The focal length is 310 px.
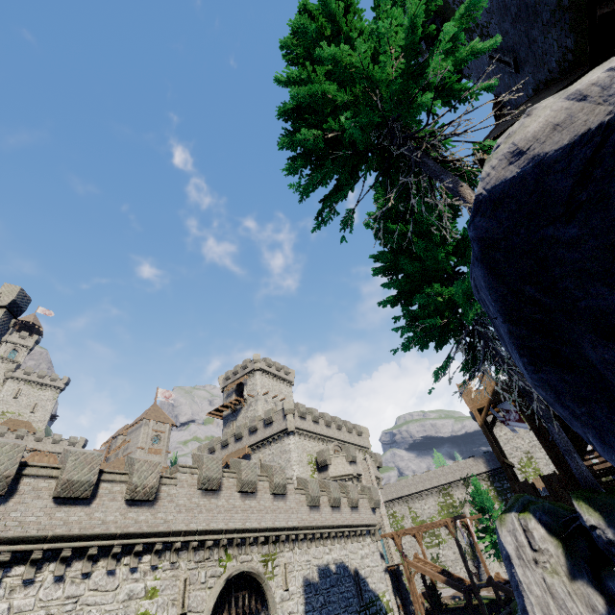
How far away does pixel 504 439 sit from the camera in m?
51.3

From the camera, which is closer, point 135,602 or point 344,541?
point 135,602

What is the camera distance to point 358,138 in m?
5.68

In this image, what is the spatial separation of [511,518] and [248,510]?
56.6 ft

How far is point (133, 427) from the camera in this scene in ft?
198

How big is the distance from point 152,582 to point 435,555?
185 ft

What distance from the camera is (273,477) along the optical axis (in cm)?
2216

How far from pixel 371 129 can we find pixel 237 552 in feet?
73.2

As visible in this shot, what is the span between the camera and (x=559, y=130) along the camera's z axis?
2.42 m

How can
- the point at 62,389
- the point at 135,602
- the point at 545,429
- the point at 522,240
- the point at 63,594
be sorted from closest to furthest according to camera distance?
the point at 522,240 → the point at 545,429 → the point at 63,594 → the point at 135,602 → the point at 62,389

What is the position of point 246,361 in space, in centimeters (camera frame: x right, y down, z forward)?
(-1177, 1047, 5931)

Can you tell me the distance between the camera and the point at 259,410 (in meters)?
52.7

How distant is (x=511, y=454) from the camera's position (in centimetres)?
4988

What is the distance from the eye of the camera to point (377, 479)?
42.2 m

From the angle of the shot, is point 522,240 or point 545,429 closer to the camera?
point 522,240

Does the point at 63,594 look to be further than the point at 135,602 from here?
No

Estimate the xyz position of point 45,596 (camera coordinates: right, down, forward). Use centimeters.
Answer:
(-1000, 1103, 1174)

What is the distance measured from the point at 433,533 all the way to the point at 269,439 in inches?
1487

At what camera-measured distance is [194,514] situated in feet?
55.8

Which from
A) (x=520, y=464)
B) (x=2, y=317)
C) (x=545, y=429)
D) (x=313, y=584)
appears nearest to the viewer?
(x=545, y=429)

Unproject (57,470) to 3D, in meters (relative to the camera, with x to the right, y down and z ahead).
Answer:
(-11.04, 7.18, 13.56)

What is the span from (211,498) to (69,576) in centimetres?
702

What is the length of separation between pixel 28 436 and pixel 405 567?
7091 centimetres
